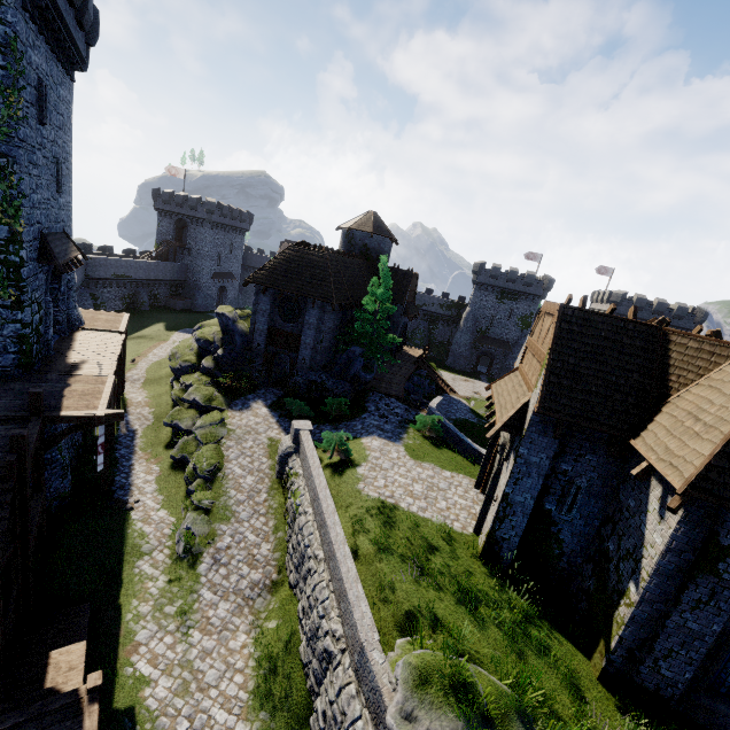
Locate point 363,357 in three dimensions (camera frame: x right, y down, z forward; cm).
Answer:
(-13, -54, 2592)

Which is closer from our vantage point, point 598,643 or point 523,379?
point 598,643

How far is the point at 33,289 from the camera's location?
15.5 m

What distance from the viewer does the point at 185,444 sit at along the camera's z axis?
21140 mm

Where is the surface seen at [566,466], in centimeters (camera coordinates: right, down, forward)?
(639, 322, 1165)

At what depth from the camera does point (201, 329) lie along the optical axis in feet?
102

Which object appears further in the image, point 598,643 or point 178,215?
point 178,215

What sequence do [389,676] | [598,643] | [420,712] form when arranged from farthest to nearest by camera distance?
1. [598,643]
2. [389,676]
3. [420,712]

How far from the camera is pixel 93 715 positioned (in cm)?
793

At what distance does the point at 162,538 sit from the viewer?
16.2 metres

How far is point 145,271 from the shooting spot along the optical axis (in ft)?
171

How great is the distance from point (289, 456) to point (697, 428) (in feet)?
52.7

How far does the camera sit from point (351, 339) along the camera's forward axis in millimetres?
28265

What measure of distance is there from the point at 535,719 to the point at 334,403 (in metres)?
18.0

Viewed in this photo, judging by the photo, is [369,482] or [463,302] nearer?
[369,482]

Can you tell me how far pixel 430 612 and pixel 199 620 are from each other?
8583 millimetres

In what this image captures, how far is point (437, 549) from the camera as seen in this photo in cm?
1305

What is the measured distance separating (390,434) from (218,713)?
1352 centimetres

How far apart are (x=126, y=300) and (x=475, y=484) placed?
5336 centimetres

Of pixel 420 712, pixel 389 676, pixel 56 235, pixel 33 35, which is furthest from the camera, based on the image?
pixel 56 235

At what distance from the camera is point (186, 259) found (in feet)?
195

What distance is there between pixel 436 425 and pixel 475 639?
12.6 meters

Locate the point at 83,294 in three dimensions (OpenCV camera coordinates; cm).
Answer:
(-3408, -855, 4439)
